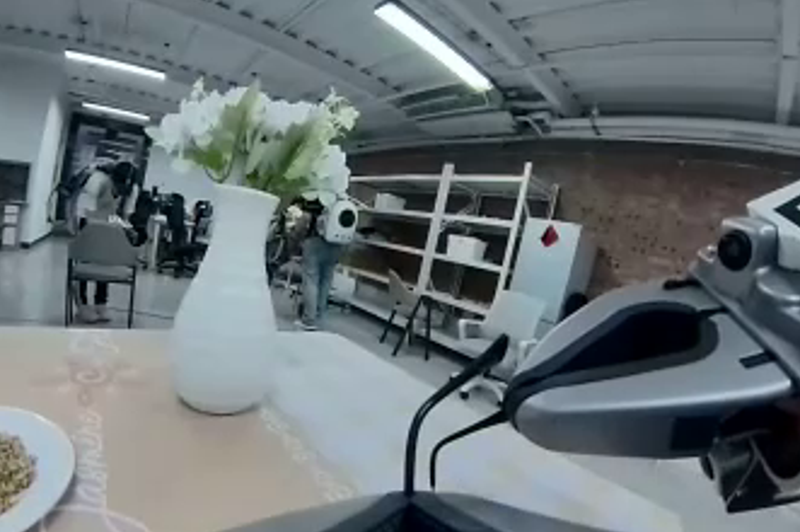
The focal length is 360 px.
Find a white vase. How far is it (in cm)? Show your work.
Pixel: (225, 322)
Endpoints: (185, 299), (272, 300)
Size in pixels = sqrt((272 - 185)^2 + (300 - 299)^2) = 87 px
Actual size: about 7.7 cm
Distance from the camera = focal length * actual size / size in pixels = 360 * 7.7 / 87 = 31.9 cm
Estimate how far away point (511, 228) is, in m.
3.292
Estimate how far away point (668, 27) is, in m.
1.723
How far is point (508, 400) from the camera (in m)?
0.143
